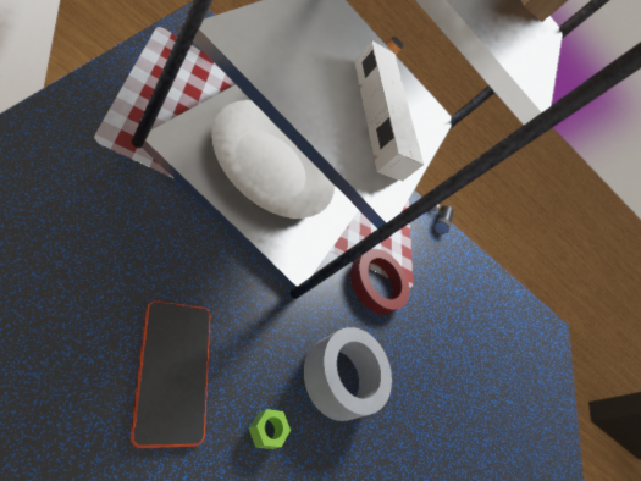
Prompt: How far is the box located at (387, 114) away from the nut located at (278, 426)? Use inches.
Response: About 16 inches.

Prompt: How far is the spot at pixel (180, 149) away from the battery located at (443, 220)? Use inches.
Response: About 22 inches.

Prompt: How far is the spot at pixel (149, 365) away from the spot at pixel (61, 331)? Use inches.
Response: About 4 inches.

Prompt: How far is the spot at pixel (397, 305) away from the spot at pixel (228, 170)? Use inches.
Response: About 13 inches.

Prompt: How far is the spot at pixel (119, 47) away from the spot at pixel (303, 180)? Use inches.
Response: About 13 inches.

